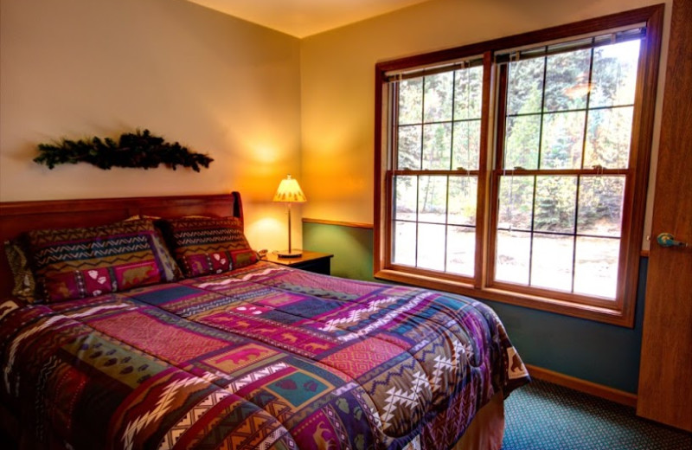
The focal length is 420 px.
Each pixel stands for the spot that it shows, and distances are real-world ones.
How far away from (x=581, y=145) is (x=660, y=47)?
60 centimetres

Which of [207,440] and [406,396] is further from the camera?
[406,396]

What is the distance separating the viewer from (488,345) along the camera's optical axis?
74.1 inches

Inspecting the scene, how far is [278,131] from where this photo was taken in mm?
3664

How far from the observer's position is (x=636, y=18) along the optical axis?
2211 mm

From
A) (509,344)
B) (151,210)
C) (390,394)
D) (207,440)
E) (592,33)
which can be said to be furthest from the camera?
(151,210)

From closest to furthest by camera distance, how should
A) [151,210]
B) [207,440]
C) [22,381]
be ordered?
1. [207,440]
2. [22,381]
3. [151,210]

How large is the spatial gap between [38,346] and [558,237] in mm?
2745

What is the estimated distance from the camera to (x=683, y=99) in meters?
2.06

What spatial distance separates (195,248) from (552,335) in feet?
7.61

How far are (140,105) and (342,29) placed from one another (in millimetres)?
1721

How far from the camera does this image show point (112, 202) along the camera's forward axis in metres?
2.59

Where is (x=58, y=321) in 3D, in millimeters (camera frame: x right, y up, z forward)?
(-1188, -398, 1715)

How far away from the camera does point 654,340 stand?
2.21m

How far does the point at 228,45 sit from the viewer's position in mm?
3225

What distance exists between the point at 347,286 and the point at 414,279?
107 cm

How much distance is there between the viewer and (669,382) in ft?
7.21

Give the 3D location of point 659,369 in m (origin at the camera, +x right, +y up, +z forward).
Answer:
(1.67, -0.77, 2.22)

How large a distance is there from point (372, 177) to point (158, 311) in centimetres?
200

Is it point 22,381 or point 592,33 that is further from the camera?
point 592,33

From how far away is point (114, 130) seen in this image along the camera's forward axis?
2.65m

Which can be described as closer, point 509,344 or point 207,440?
point 207,440

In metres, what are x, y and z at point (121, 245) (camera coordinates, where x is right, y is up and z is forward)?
(-1.24, -0.11, 2.29)
